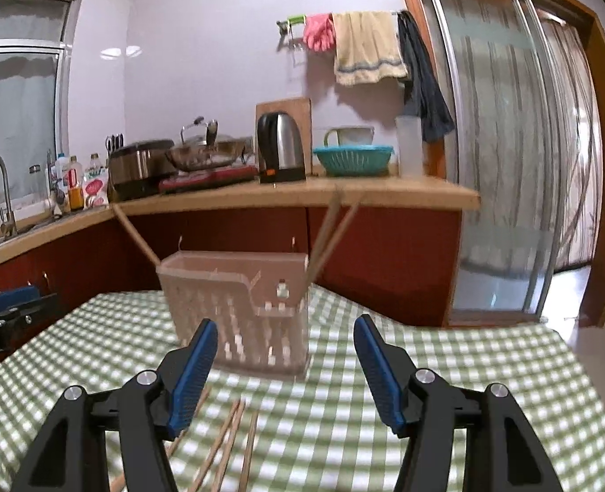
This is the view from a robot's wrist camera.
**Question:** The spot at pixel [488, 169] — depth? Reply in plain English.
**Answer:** Approximately 44.8 in.

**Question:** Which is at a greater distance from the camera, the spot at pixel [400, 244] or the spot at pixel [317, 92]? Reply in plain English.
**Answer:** The spot at pixel [317, 92].

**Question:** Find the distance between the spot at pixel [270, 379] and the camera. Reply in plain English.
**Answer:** I'd say 12.2 in.

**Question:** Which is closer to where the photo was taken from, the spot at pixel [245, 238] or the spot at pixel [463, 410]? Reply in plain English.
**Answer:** The closer one is the spot at pixel [463, 410].

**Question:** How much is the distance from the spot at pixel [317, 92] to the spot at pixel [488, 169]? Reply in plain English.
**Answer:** Somewhere around 37.1 in.

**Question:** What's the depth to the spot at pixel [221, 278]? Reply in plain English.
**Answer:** It's about 10.6 in away.

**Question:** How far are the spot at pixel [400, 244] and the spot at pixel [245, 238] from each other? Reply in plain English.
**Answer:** Estimated: 15.4 in.

